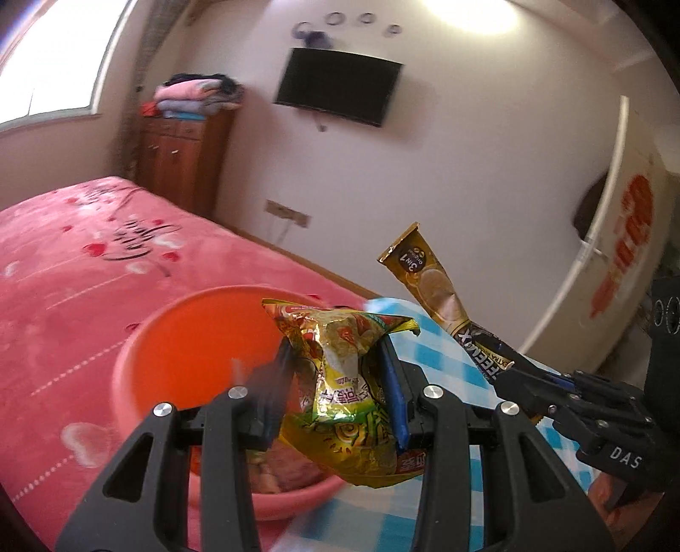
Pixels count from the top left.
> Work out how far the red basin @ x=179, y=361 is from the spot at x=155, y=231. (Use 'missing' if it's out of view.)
about 0.69 m
